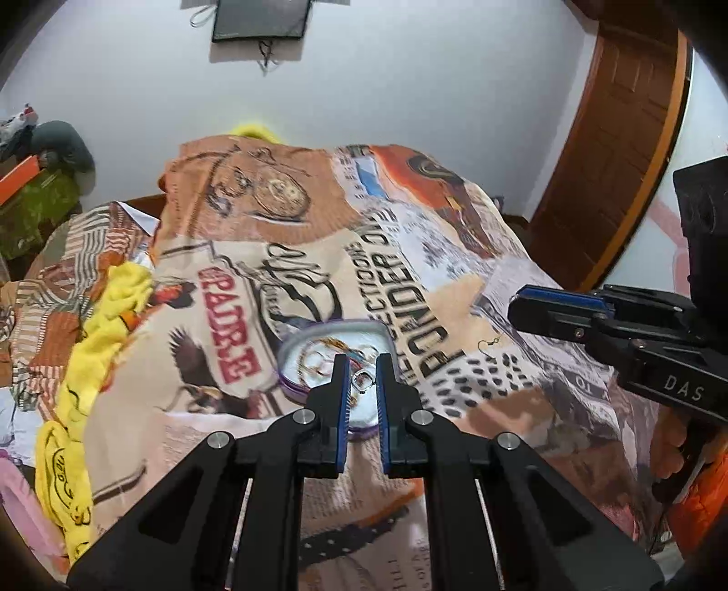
Query: How far is point x=454, y=357 from where the picture was taken in cm? A rough figure will do.
Result: Estimated at 23 cm.
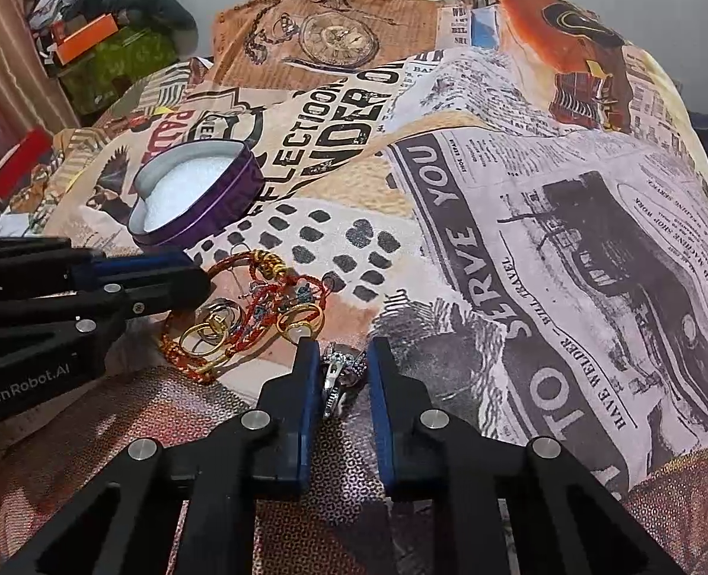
Query: How far is point x=274, y=303 from where the picture was taken in cm? A rough figure will do.
Result: Estimated at 15 cm.
